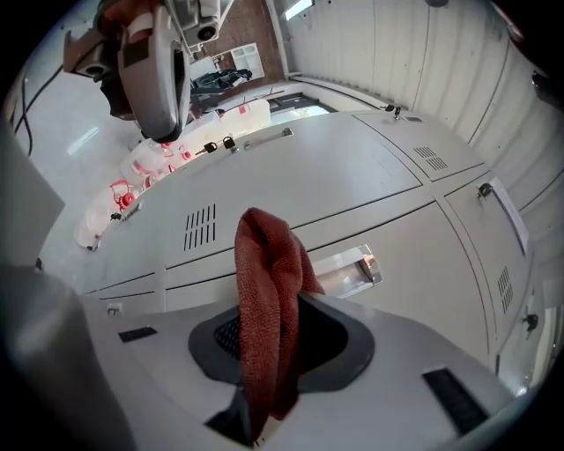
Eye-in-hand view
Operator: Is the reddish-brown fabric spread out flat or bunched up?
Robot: Bunched up
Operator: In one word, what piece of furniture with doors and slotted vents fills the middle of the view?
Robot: Cabinet
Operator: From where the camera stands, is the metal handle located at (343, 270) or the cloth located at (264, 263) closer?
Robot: the cloth
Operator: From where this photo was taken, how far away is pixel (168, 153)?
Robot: About 0.813 meters from the camera.
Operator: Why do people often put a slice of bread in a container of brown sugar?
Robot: The bread's moisture keeps the sugar soft.
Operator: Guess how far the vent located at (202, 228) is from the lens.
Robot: I'd say 0.182 meters.
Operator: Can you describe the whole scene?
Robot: A gripper holds a reddish-brown cloth in front of a large grey cabinet with slotted vents. White plastic containers with red parts stand in the background, and part of a robot arm shows at the upper left. A pale panelled wall is on the right.
